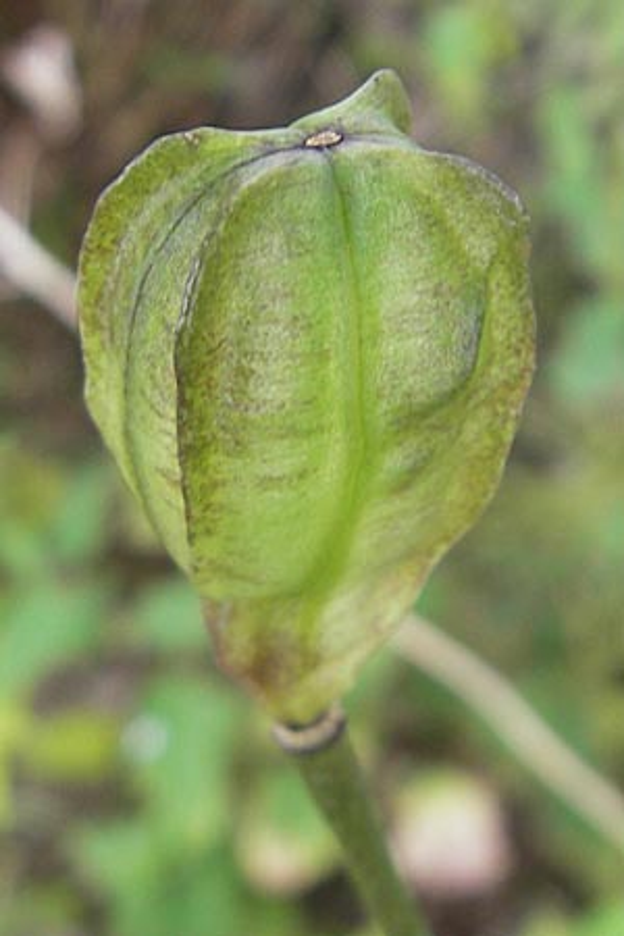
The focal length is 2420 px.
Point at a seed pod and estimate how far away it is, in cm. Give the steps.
Position in the image: (304, 371)
Edges: (298, 720), (310, 115)
Apparent size = sqrt((310 - 298)^2 + (720 - 115)^2) = 605 px
Real size: about 3.0 cm
Depth = focal length * real size / apparent size = 2420 * 3.0 / 605 = 12.0 cm
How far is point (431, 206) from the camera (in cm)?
11.6
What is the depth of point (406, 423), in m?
0.122
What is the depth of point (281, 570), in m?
0.127
